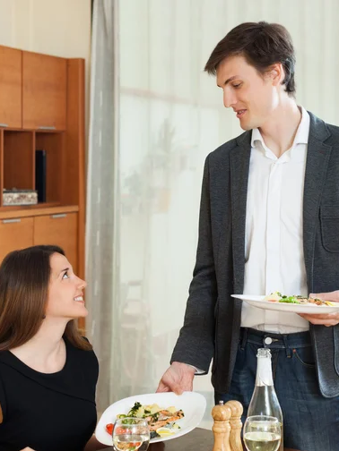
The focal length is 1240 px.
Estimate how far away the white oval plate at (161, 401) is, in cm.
330.2
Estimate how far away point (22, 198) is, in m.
6.419
